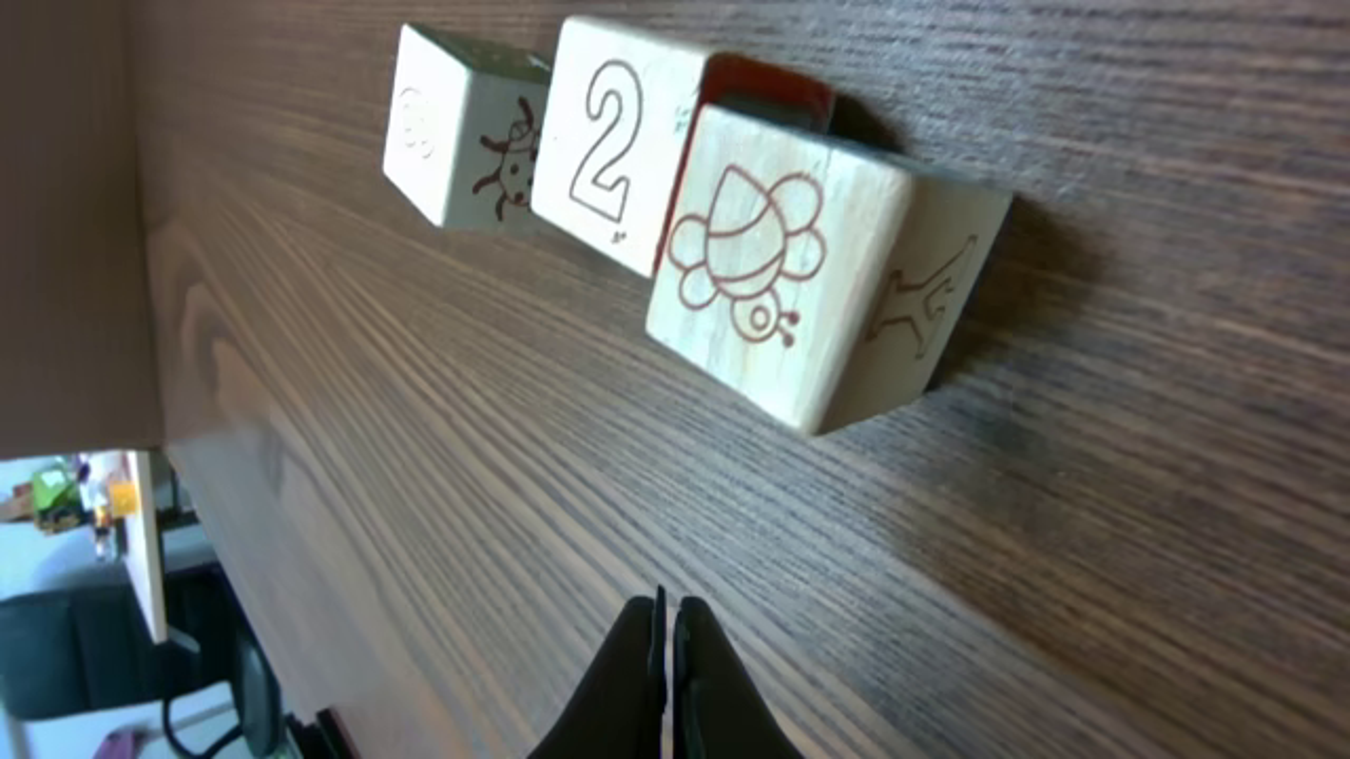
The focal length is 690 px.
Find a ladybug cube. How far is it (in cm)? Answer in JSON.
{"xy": [827, 241], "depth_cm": 7.1}
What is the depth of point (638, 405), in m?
0.141
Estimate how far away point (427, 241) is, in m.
0.198
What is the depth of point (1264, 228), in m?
0.069
